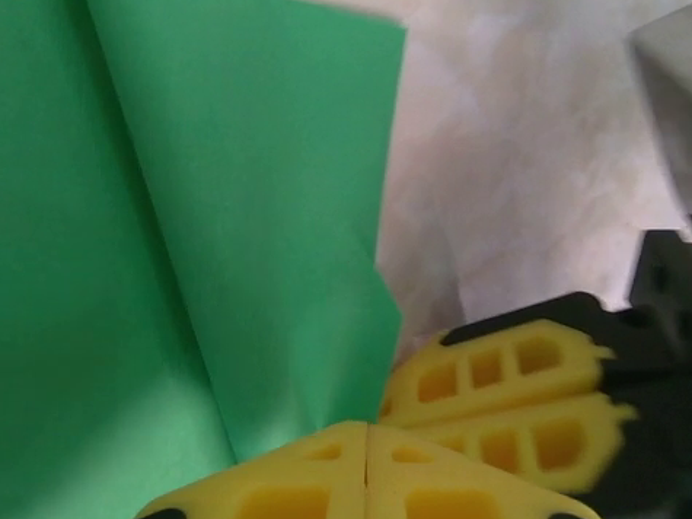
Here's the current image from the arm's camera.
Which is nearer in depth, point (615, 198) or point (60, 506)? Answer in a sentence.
Point (60, 506) sits closer.

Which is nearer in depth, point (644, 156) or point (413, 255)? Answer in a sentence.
Point (413, 255) sits closer.

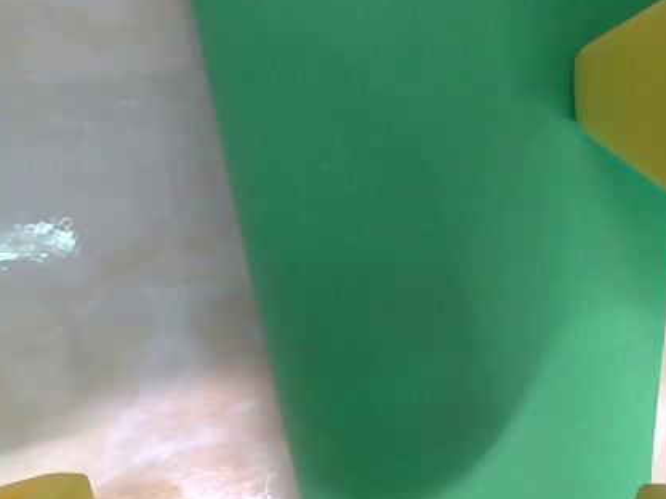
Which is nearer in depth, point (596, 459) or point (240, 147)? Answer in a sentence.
Point (240, 147) sits closer.

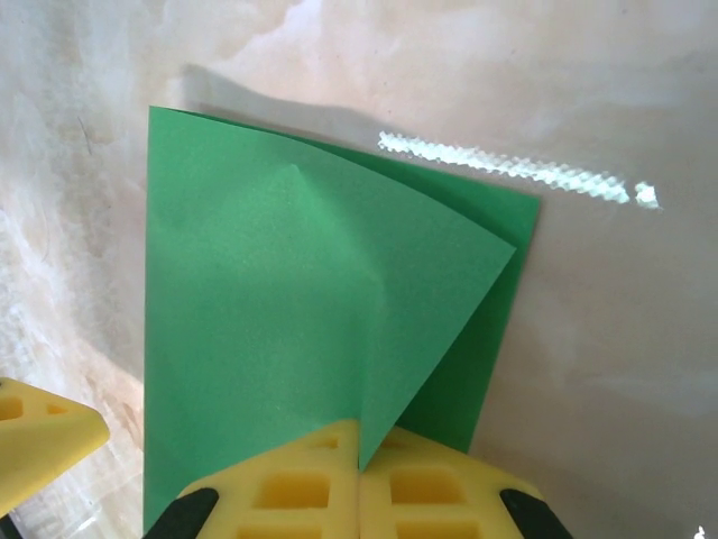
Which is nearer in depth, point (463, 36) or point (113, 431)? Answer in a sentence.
Point (463, 36) sits closer.

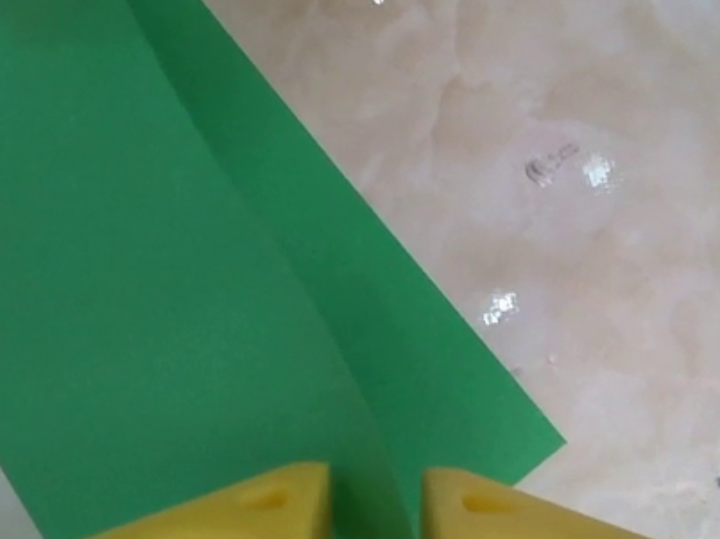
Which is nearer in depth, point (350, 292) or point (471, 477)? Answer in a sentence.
Point (471, 477) sits closer.

